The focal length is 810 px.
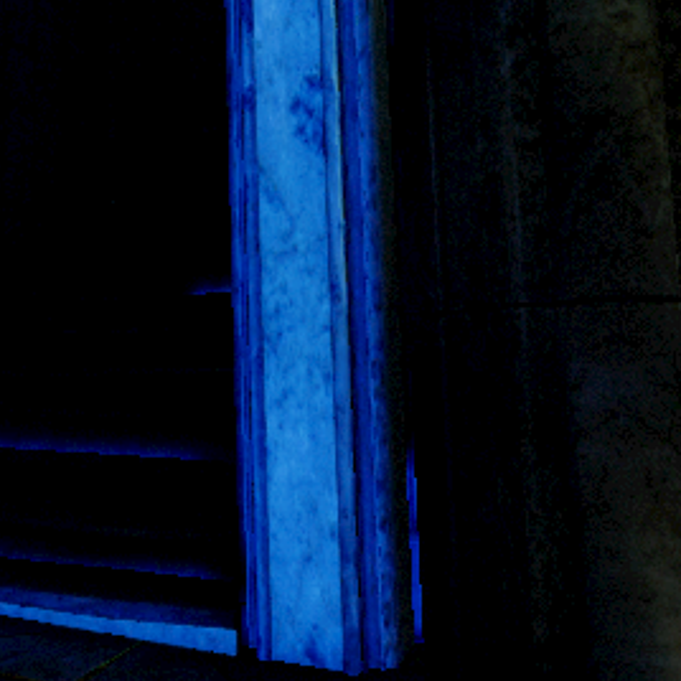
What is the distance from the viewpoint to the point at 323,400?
312cm

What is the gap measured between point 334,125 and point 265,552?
164cm

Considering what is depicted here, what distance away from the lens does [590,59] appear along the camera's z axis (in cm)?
126

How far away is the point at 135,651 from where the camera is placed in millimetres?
3212

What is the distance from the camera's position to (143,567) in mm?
3739

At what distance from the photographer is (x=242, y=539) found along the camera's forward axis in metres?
3.32

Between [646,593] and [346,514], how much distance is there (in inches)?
74.3

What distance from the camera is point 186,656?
318 cm

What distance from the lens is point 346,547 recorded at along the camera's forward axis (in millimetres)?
3077

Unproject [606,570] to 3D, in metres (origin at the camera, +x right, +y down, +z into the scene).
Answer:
(0.36, 0.32, 1.27)

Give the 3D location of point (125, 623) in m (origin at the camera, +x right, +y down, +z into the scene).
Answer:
(-0.90, 1.15, 3.37)

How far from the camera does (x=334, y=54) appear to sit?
3074mm

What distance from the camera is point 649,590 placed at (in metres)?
1.26

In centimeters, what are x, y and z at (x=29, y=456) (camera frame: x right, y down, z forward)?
(-175, 64, 439)
